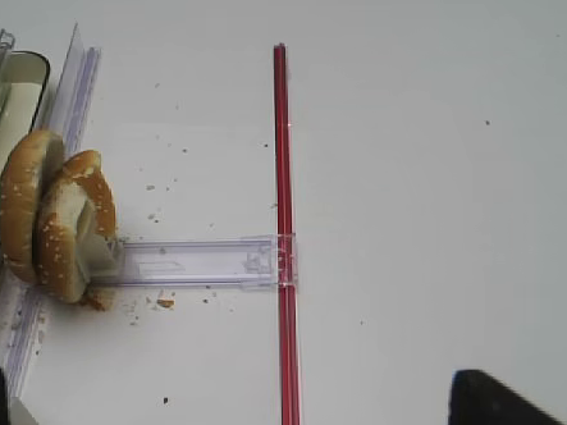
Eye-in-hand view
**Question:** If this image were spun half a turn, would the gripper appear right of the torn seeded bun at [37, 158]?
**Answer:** no

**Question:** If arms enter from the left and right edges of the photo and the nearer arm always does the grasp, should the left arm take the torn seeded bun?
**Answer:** yes

